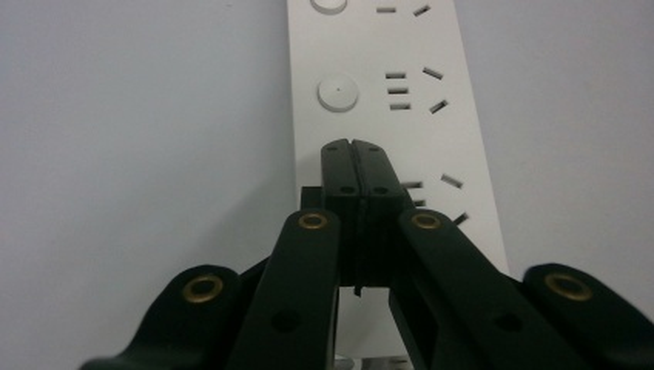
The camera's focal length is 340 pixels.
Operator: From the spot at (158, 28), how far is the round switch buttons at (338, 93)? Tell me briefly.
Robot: About 10.4 cm.
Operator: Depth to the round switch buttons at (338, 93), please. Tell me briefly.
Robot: I'd say 12.0 cm.
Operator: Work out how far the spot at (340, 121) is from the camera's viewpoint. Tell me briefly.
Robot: About 11.9 cm from the camera.
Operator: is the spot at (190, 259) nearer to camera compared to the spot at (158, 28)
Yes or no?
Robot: yes
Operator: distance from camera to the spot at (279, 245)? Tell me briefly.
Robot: Somewhere near 6.7 cm.
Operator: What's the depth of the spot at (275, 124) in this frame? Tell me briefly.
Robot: 15.0 cm from the camera.
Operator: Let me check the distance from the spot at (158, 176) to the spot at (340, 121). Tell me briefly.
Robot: roughly 8.2 cm
